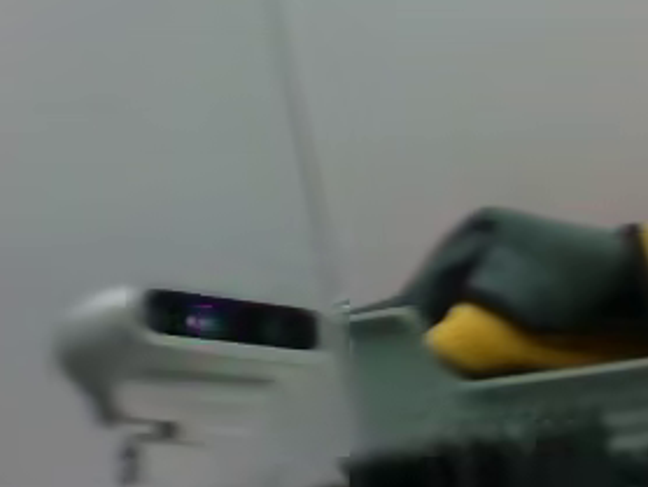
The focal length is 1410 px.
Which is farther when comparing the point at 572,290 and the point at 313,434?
the point at 313,434

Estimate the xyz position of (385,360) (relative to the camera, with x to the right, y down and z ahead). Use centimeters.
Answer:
(2.7, 5.1, 61.5)

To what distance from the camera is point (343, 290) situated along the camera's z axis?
0.80m

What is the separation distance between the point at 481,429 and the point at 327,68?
0.921 ft

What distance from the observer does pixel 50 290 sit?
0.77 m

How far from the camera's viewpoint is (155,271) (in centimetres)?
78.0

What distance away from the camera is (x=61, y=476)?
0.77m

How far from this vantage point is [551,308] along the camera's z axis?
0.60 metres

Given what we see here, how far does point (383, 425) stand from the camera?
627mm

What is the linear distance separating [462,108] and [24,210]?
0.25 meters

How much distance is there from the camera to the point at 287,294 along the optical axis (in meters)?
0.79

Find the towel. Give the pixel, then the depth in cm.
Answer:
(530, 262), 60.0 cm

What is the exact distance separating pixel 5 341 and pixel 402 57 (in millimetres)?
267

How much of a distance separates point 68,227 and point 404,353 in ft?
0.80

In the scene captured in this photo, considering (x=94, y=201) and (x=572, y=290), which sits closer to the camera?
(x=572, y=290)

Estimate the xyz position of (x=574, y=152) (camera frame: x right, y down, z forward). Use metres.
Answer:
(0.148, -0.054, 0.824)

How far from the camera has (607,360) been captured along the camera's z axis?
0.60 meters

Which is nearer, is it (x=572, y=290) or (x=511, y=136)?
(x=572, y=290)
